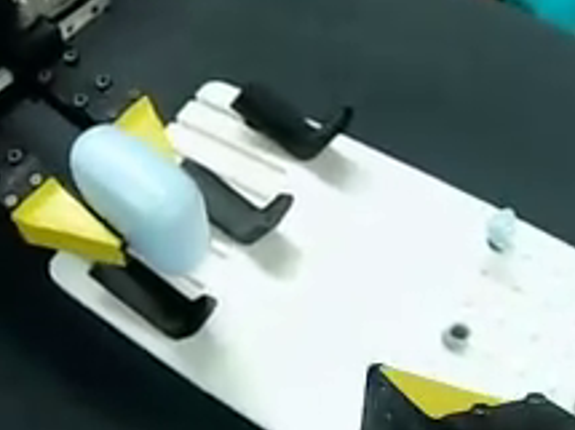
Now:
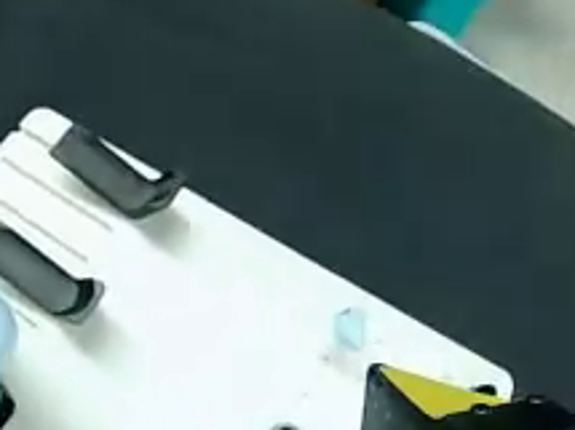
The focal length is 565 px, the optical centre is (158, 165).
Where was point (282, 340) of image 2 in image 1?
[442, 255]
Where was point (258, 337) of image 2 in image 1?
[421, 254]
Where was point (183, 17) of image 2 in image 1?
[325, 10]
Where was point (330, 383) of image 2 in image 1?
[490, 293]
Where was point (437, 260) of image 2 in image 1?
[566, 190]
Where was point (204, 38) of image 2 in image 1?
[346, 25]
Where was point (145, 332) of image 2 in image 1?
[319, 249]
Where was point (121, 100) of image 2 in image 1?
[283, 77]
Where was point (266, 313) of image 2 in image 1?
[426, 233]
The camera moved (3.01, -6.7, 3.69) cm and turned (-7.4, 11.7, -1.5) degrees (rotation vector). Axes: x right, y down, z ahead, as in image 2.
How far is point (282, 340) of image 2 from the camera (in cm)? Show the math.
Match in image 1: (442, 255)
Lens distortion: too large to triangulate
Depth by eye ≈ 24.7 cm
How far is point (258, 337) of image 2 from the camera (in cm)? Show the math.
Match in image 1: (421, 254)
Lens distortion: too large to triangulate
Depth by eye ≈ 24.8 cm
